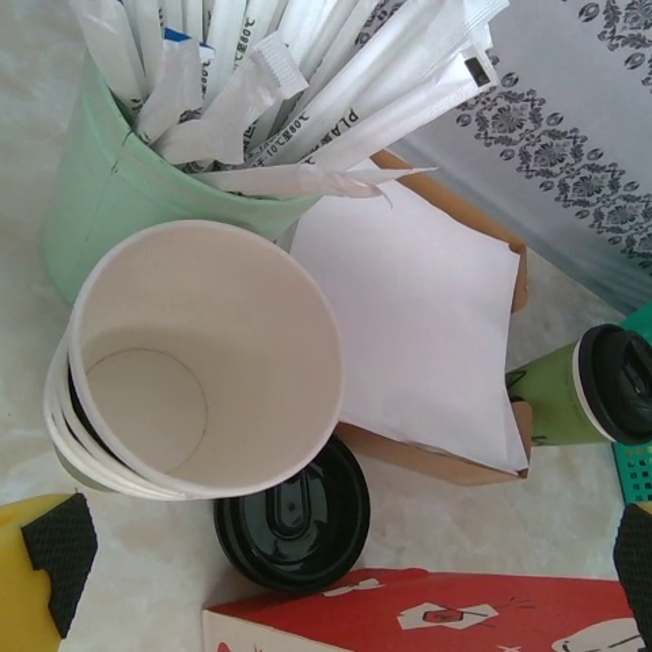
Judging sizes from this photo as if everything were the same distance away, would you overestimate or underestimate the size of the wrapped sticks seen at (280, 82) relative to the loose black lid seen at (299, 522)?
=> Overestimate.
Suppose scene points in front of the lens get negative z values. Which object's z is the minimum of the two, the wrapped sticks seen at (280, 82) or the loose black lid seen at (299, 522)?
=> The loose black lid.
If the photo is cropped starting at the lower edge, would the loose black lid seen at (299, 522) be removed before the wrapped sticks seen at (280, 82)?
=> Yes.
